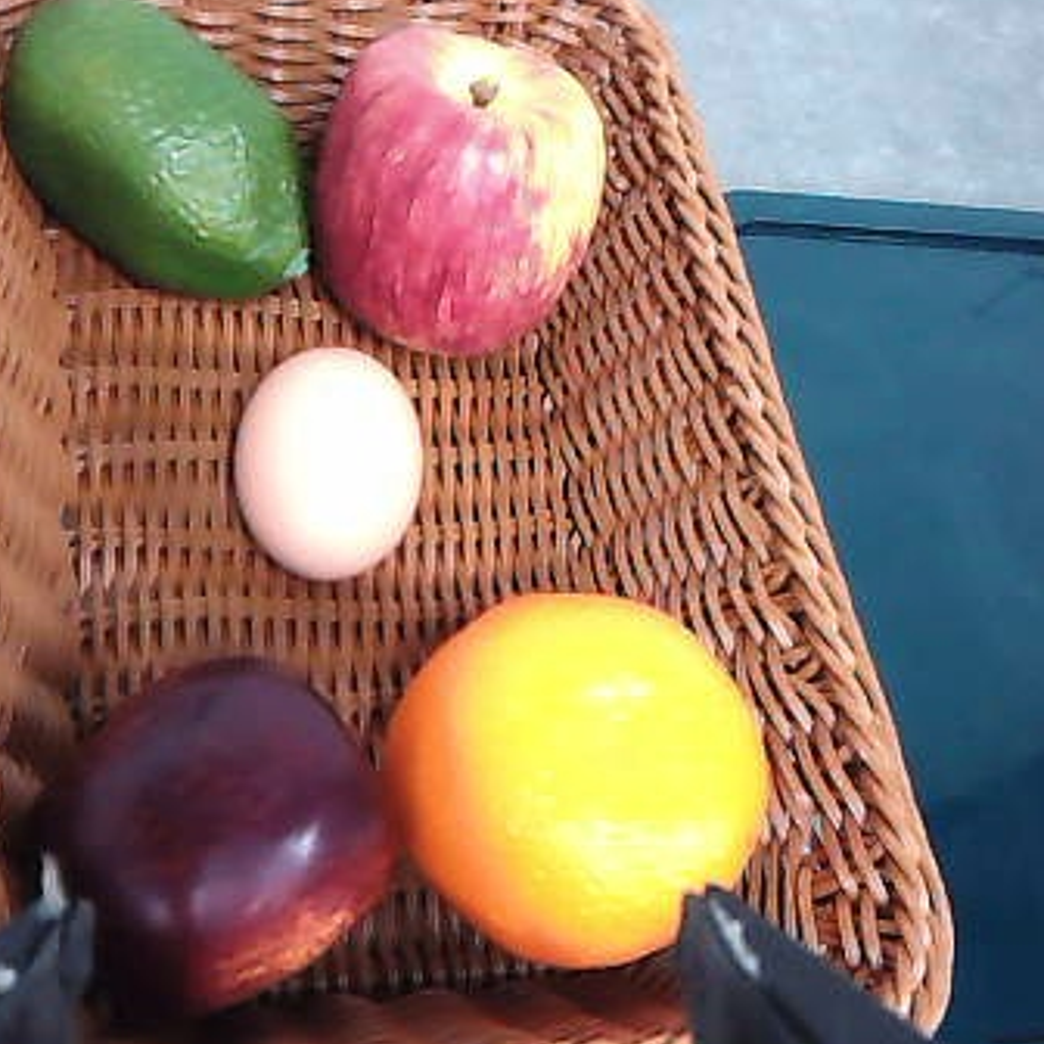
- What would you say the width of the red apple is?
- 69 mm
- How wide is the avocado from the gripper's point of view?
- 54 mm
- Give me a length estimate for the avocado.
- 85 mm
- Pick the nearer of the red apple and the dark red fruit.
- the dark red fruit
